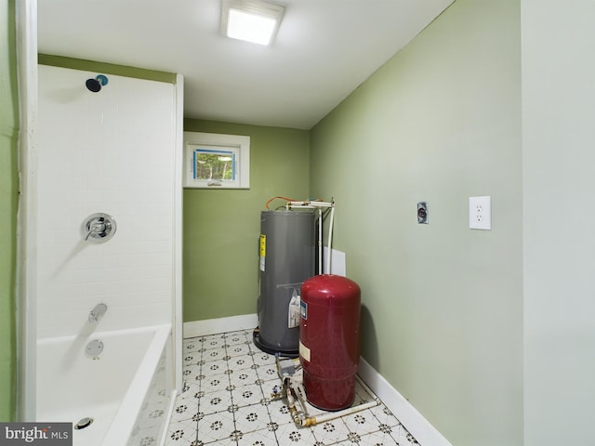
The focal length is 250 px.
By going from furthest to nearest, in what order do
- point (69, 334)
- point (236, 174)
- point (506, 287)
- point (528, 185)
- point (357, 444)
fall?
point (236, 174), point (69, 334), point (357, 444), point (506, 287), point (528, 185)

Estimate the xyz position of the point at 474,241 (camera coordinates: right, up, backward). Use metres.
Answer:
(0.76, -0.08, -1.07)

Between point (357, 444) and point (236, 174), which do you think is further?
point (236, 174)

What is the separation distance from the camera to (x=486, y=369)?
1.03 meters

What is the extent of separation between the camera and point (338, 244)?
7.33 ft

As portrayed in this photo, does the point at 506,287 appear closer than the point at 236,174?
Yes

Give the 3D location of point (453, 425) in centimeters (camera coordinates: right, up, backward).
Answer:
(73, -94, -117)

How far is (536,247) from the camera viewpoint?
2.02 ft

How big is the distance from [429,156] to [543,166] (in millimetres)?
726

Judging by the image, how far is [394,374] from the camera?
5.08ft

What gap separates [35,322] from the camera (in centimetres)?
44

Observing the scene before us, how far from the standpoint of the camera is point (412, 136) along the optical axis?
1396 mm

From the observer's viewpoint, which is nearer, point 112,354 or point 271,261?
point 112,354

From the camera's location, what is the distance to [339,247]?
2.22 meters

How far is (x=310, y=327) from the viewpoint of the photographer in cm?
156

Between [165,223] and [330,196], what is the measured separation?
140 centimetres

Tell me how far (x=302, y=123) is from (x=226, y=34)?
140 cm

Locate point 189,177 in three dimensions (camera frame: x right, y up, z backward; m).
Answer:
(-1.07, 0.45, -2.48)

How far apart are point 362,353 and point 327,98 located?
6.71 ft

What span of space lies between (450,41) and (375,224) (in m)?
1.04

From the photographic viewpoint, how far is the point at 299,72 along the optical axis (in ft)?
5.60

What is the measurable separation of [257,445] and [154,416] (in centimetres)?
55

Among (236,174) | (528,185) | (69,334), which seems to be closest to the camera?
(528,185)
